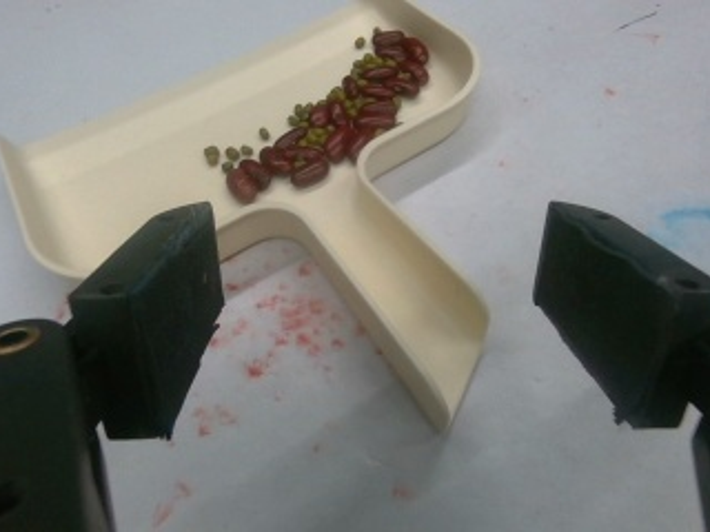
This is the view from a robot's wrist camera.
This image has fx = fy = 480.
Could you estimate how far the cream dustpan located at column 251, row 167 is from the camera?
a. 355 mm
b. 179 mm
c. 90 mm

b

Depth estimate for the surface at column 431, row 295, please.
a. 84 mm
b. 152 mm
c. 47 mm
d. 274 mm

b

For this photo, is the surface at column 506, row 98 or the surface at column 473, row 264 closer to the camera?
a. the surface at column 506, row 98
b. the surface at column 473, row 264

b

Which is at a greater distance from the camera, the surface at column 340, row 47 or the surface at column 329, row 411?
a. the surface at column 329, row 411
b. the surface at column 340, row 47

b

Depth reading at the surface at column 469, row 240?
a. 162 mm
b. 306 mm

a

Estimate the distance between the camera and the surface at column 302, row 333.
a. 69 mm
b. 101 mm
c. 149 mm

c

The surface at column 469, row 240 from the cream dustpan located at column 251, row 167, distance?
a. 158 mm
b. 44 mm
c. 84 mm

c

